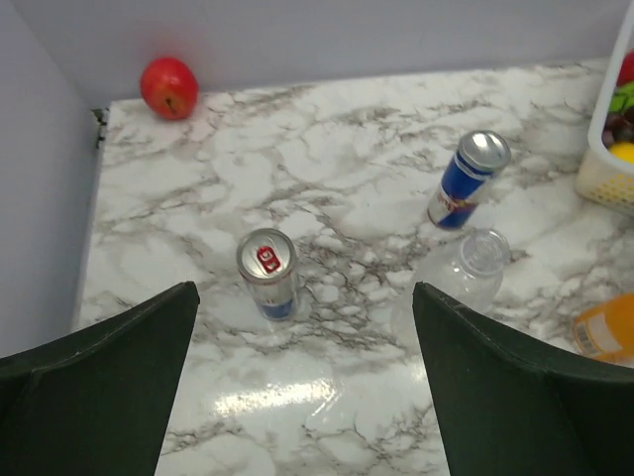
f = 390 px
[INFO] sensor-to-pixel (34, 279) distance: 0.438 m.
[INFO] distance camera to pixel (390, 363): 0.425 m.
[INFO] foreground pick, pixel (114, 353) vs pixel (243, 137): Pixel (114, 353).
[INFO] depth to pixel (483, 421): 0.087 m.
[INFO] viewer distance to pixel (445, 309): 0.113 m.
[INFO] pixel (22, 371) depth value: 0.069 m.
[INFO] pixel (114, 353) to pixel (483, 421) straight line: 0.088 m.
